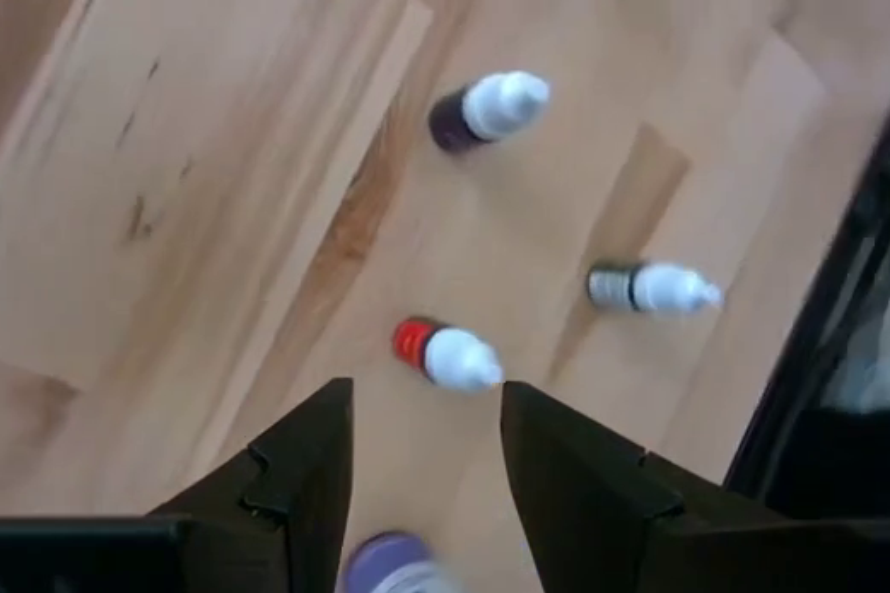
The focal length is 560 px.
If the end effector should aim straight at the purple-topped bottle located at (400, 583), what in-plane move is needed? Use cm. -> Jog 0.6 centimetres left and 8.7 centimetres down.
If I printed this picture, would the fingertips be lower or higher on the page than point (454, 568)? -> In the picture, the fingertips appear higher than point (454, 568).
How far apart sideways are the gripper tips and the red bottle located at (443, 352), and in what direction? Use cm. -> I'd say 0.6 centimetres right.
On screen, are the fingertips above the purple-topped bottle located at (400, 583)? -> Yes.
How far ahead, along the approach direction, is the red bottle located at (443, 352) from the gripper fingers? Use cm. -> The red bottle located at (443, 352): 4.9 centimetres.
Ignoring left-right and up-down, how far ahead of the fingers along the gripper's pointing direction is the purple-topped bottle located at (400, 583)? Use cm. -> 4.0 centimetres more.
